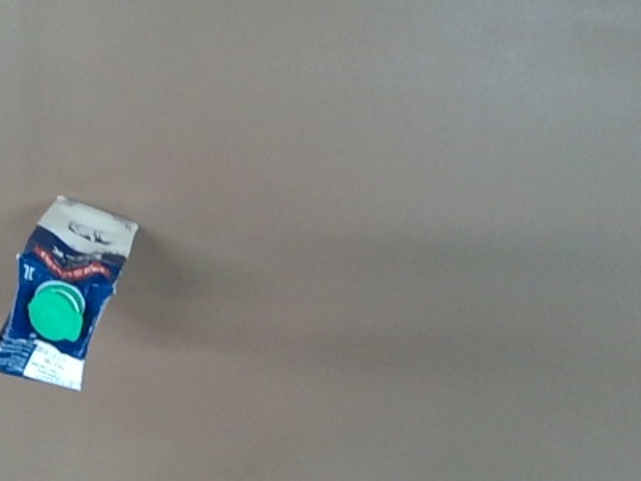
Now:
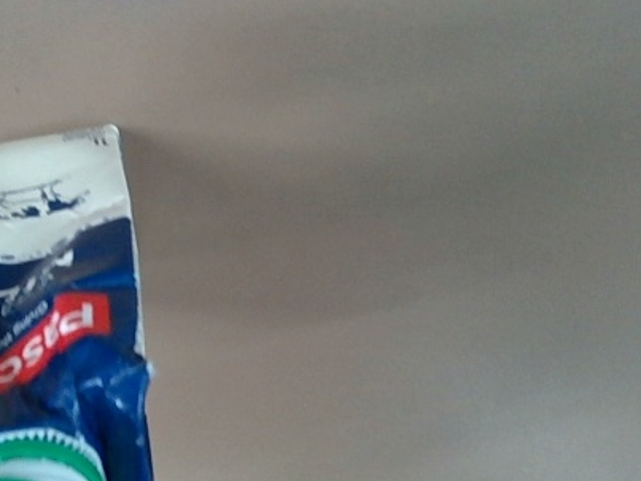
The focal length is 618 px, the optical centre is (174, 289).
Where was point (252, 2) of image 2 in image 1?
[211, 182]
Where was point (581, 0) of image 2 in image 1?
[367, 222]
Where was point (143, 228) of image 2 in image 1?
[127, 272]
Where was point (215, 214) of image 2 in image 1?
[171, 279]
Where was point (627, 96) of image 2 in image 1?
[390, 274]
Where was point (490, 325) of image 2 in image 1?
[311, 385]
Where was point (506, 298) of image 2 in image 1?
[321, 371]
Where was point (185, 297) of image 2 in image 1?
[144, 320]
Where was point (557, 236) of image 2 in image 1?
[352, 341]
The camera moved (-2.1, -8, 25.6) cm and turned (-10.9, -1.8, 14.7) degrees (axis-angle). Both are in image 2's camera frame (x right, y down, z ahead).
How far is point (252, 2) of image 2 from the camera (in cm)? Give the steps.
Match in image 1: (211, 182)
Lens distortion: small
Corrected for the turn = (211, 182) rotated by (10.9, 1.8, -14.7) degrees = (187, 47)
Disparity in x = 187 - 252 = -65 px
Pixels from centre = 187 - 174 = 13 px
Depth = (focal length * move right - pixels from centre * move ahead) / disparity = (618 * (-2.1) - 13 * 25.6) / (-65) = (-1297.8 - 332.8) / (-65) = -1630.6 / (-65) = 25.1 cm
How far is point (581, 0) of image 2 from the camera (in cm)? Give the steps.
Match in image 1: (367, 222)
Lens distortion: small
Corrected for the turn = (367, 222) rotated by (10.9, 1.8, -14.7) degrees = (358, 46)
Disparity in x = 358 - 581 = -223 px
Pixels from centre = 358 - 174 = 184 px
Depth = (focal length * move right - pixels from centre * move ahead) / disparity = (618 * (-2.1) - 184 * 25.6) / (-223) = (-1297.8 - 4710.4) / (-223) = -6008.2 / (-223) = 26.9 cm
